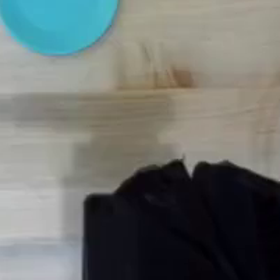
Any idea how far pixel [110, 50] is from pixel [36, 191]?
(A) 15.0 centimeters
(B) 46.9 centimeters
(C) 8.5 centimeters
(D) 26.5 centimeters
A

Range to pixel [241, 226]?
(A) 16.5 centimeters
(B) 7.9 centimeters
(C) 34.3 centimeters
A

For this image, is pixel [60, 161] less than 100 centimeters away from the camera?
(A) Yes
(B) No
A

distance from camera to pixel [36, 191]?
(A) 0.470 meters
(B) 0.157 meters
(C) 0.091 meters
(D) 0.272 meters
A

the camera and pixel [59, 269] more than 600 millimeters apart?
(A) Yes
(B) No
B

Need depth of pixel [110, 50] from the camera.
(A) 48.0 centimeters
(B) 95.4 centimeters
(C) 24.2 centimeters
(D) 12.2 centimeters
A

